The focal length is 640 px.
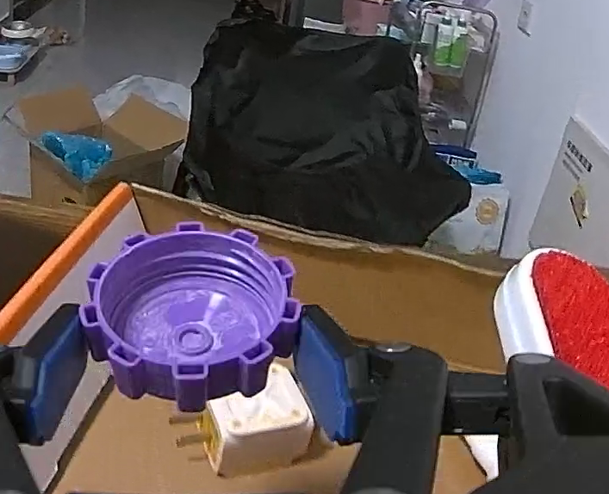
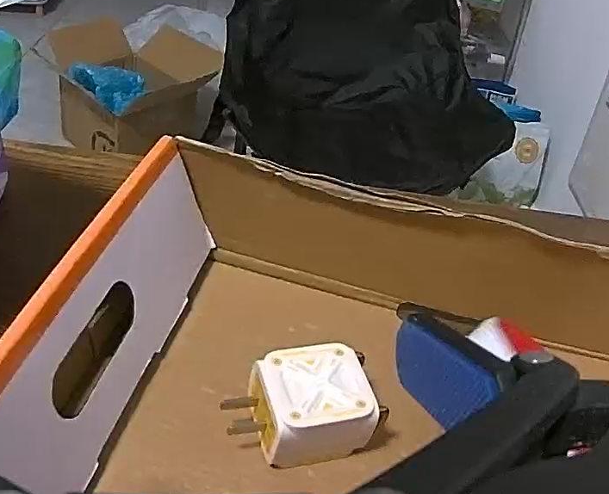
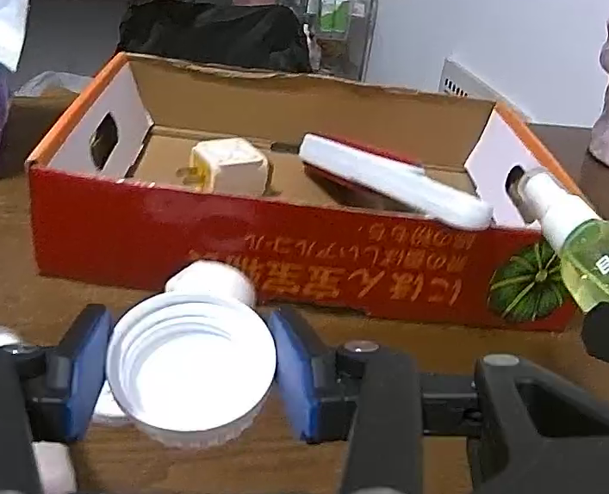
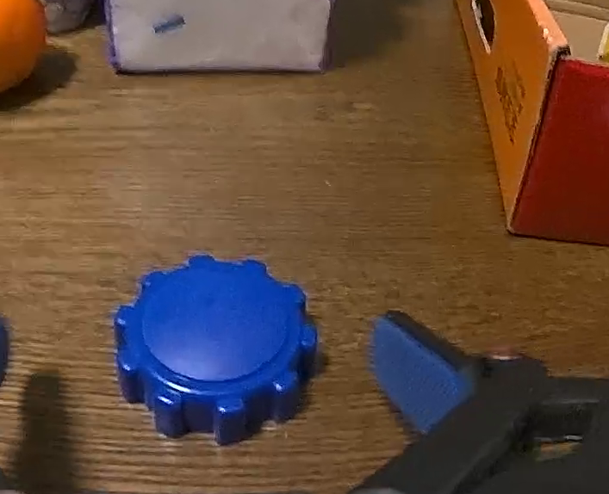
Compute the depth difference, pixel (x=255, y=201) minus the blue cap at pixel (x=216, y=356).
approximately 0.069 m
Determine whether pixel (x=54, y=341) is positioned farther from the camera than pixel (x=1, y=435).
yep
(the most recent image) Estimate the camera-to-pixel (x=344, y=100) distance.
approximately 0.272 m
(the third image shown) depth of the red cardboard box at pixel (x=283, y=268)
approximately 0.340 m
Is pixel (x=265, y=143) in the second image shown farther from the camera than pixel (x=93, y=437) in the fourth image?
yep
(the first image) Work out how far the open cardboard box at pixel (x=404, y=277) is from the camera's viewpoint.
approximately 0.341 m
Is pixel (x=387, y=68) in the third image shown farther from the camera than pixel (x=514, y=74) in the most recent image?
yep
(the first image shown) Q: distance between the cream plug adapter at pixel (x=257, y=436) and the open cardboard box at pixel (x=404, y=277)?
approximately 0.122 m
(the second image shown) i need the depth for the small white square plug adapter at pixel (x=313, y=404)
approximately 0.244 m
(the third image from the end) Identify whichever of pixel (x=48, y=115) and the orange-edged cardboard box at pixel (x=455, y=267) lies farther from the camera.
pixel (x=48, y=115)
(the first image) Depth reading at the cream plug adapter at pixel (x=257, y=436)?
approximately 0.266 m
